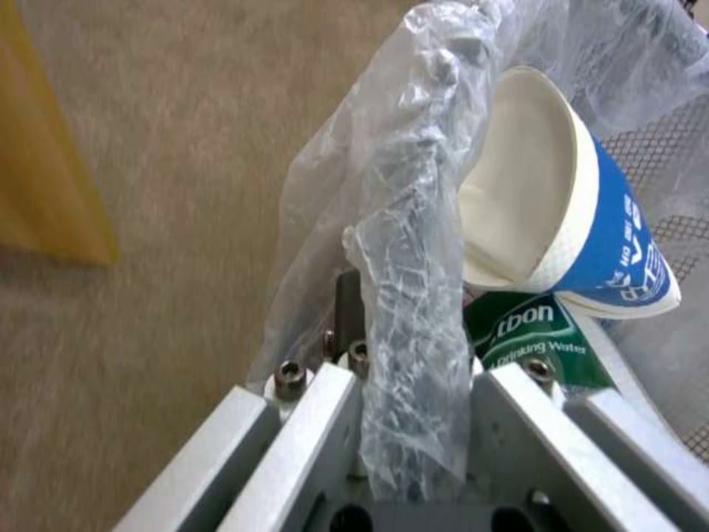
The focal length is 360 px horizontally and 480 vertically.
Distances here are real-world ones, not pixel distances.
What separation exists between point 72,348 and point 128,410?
9.4 centimetres

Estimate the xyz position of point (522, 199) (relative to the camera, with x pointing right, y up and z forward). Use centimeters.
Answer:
(5.4, 1.6, 11.5)

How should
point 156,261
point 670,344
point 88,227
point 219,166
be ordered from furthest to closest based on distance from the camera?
point 219,166, point 156,261, point 88,227, point 670,344

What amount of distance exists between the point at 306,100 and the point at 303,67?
74 millimetres

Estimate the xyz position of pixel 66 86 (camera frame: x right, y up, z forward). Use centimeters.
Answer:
(-47.6, 22.6, 59.5)

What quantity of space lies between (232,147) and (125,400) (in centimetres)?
34.9

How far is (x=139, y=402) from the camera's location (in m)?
0.45

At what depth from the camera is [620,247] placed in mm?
117

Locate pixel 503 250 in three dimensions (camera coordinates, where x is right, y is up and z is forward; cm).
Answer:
(4.9, 0.4, 11.7)

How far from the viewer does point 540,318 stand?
0.14 meters

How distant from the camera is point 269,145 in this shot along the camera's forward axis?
2.184ft

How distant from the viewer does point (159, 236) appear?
1.770ft

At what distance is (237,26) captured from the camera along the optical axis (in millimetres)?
764

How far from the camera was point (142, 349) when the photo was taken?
47.7 cm

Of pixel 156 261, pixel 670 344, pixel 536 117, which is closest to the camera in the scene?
pixel 536 117

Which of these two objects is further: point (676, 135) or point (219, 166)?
point (219, 166)

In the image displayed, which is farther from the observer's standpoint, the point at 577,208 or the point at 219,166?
the point at 219,166

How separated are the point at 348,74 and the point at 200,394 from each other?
1.923ft

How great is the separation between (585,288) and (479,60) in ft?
0.25

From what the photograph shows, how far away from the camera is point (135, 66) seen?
0.65 m

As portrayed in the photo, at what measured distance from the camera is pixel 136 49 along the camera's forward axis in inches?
26.27

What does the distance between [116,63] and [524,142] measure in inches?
29.67

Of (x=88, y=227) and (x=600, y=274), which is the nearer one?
(x=600, y=274)
